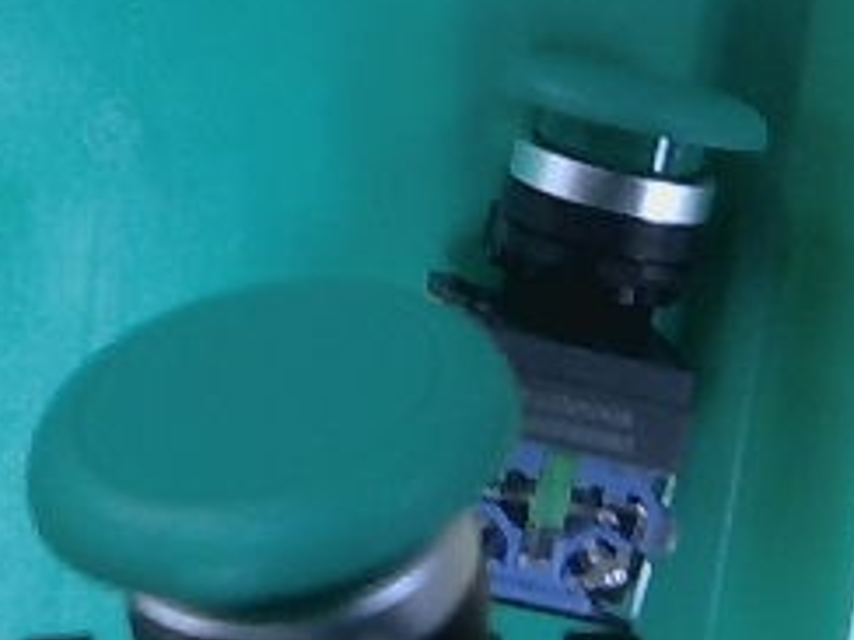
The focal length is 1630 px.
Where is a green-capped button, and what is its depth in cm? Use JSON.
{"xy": [274, 442], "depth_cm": 12.3}
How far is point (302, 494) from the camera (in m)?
0.12
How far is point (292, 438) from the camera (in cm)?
12.3
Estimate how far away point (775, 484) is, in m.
0.25
